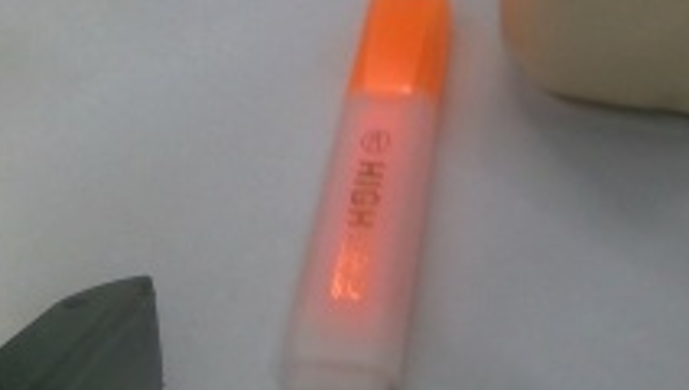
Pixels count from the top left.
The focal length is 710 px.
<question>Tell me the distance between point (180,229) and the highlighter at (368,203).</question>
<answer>5.2 centimeters</answer>
